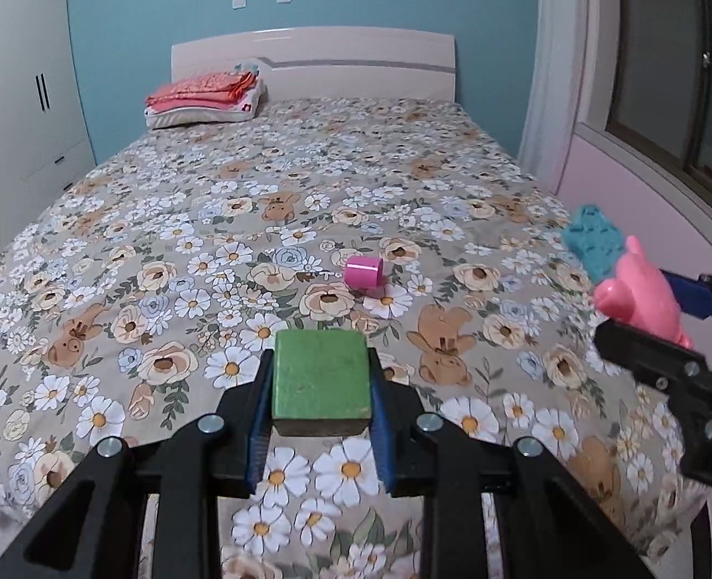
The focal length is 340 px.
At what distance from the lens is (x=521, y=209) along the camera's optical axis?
824 mm

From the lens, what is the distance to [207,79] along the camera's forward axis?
4.695ft

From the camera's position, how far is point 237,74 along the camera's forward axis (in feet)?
4.852

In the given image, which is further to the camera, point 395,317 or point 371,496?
point 395,317

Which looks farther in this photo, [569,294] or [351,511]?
[569,294]

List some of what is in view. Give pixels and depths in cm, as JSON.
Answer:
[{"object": "green block", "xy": [322, 379], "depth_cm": 9.6}, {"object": "white pillow", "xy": [199, 115], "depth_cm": 142.6}, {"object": "bed", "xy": [191, 226], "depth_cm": 70.0}, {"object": "small pink cylinder", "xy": [363, 271], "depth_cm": 53.4}]

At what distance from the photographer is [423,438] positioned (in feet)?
0.252

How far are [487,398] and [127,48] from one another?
263.6 cm

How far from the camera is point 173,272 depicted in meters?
0.568

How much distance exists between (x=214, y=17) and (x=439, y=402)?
2.271 metres

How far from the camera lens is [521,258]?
65.0cm

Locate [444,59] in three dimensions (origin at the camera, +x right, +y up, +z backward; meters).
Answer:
(0.573, 1.373, -1.651)

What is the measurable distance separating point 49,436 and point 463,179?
1128mm

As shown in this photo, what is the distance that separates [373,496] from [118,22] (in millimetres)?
2731

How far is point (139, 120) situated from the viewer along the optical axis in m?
1.807

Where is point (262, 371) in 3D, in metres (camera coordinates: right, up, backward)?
(-0.029, -0.026, -0.100)

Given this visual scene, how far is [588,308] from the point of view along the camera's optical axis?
1.781 ft

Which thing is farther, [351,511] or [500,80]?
[500,80]
